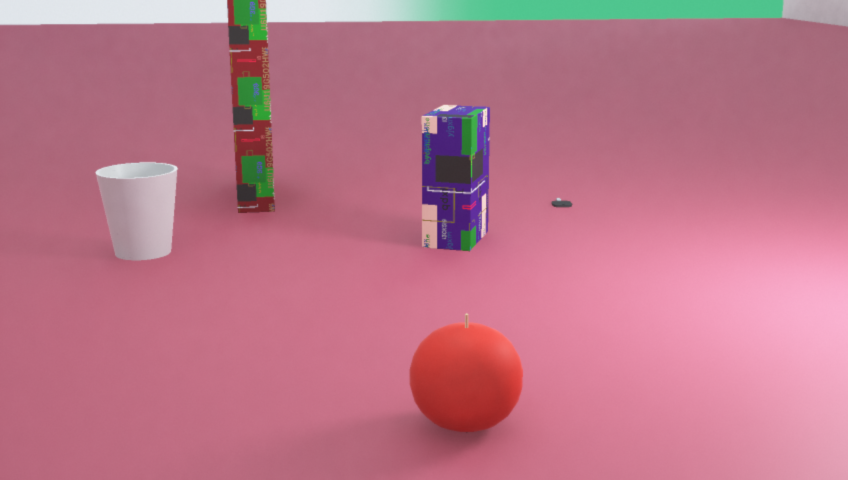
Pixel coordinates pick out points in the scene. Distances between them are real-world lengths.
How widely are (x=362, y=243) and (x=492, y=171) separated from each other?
46.8 centimetres

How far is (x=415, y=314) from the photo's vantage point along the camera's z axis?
1.003 metres

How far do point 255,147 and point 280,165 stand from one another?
0.337 metres

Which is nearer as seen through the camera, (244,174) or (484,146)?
(484,146)

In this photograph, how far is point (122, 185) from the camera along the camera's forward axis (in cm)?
114.7

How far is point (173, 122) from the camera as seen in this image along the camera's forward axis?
216.0 centimetres

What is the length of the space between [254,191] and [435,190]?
0.307 meters

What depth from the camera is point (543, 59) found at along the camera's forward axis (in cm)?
344.0

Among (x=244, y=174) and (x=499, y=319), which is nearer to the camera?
(x=499, y=319)

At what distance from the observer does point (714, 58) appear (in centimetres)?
346.0

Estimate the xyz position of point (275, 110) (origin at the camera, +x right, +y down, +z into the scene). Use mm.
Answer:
(-336, -293, 2324)

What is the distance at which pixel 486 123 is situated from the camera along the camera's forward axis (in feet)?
4.093

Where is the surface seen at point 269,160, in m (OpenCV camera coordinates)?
(-0.209, -0.107, 1.386)

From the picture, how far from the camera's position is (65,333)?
955 mm

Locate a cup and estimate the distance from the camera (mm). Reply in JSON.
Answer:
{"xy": [139, 208], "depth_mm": 1159}

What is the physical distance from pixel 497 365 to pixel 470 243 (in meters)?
0.497

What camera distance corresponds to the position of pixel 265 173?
54.72 inches

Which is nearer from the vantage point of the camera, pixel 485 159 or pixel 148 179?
pixel 148 179
